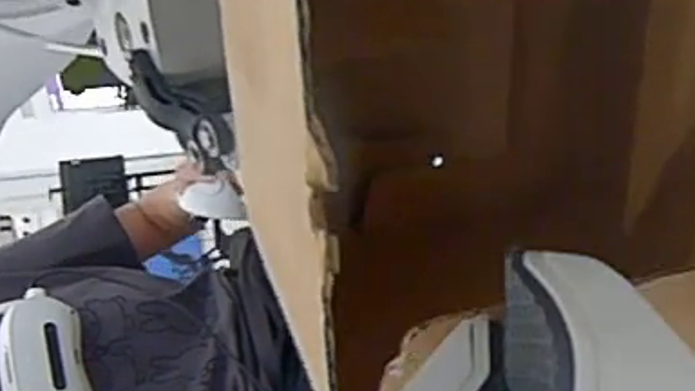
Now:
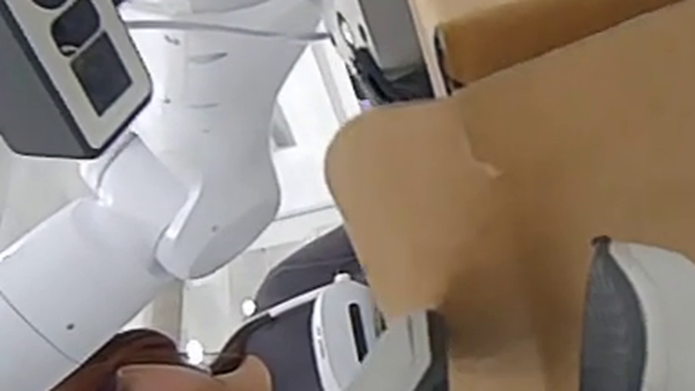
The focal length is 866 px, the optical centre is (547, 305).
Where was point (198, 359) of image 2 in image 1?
out of view
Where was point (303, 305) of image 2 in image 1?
out of view
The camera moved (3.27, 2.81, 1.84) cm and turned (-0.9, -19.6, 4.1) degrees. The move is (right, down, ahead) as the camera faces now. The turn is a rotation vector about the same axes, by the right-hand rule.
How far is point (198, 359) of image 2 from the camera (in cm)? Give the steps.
Same point in image 1: out of view, so can't triangulate
Estimated depth ≈ 100.0 cm
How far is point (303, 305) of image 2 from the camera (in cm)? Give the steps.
Same point in image 1: out of view, so can't triangulate
Estimated depth ≈ 99.6 cm
